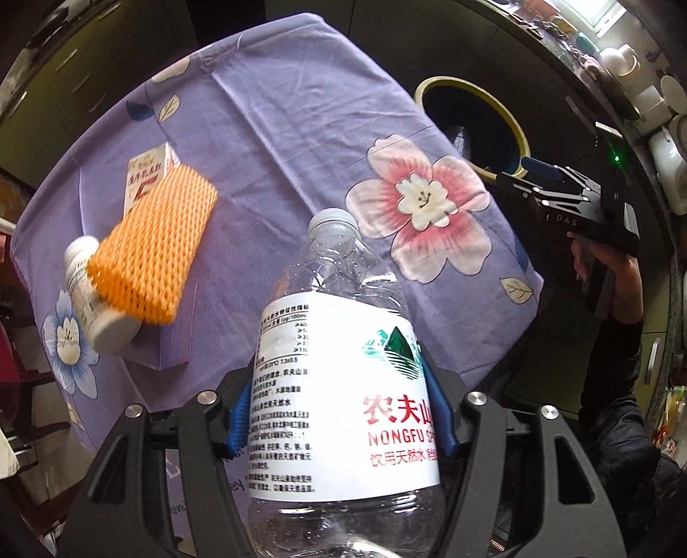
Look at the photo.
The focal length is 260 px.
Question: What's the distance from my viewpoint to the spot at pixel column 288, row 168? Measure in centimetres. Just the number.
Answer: 24.0

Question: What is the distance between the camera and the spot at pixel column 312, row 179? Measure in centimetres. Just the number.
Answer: 24.1

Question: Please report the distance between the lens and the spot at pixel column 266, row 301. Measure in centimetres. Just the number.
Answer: 22.3

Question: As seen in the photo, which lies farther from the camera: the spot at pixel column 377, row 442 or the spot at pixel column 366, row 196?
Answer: spot at pixel column 366, row 196

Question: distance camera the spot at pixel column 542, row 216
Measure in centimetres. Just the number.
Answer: 18.0

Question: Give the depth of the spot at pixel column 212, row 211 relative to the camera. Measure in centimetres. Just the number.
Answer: 22.7

